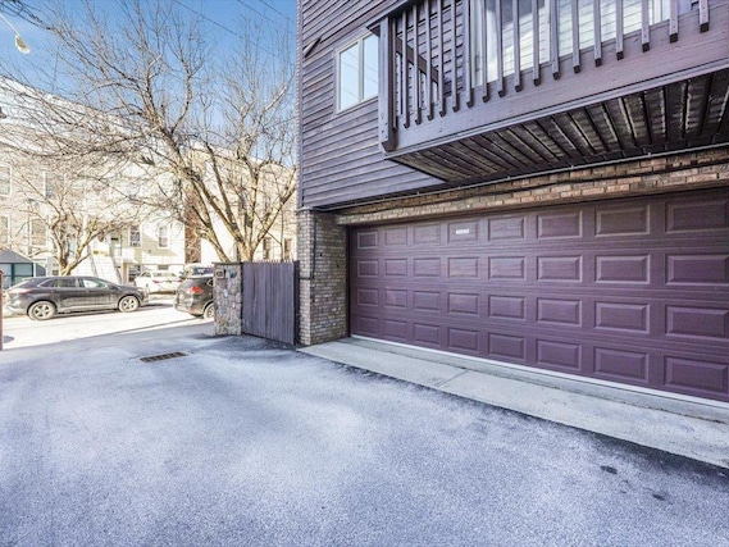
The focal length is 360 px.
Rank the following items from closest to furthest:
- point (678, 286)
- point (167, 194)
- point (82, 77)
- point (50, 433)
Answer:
point (50, 433)
point (678, 286)
point (82, 77)
point (167, 194)

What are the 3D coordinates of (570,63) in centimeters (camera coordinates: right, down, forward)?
(151, -153, 264)

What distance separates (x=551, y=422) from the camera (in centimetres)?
345

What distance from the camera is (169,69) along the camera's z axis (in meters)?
7.34

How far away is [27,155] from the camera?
6.70 m

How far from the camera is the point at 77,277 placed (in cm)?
1177

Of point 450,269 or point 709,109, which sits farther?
point 450,269

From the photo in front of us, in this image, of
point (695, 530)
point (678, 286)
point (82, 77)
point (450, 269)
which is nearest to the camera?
point (695, 530)

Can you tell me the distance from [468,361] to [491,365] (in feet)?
1.14

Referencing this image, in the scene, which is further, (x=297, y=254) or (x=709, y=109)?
(x=297, y=254)

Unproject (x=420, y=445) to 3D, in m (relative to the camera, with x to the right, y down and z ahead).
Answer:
(0.47, 1.42, 3.01)

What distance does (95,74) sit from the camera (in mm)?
6882

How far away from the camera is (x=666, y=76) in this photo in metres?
2.30

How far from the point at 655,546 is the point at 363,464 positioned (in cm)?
175

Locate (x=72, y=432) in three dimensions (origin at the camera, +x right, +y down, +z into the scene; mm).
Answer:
(-2609, 1422, 3280)

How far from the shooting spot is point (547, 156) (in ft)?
12.4

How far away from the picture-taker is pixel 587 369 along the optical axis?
449 cm

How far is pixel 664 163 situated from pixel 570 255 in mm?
1362

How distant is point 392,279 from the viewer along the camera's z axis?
652cm

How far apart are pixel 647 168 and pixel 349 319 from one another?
520cm

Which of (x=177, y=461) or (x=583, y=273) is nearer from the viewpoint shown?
(x=177, y=461)

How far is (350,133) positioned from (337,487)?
16.3ft

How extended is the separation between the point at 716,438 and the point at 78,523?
4.72m
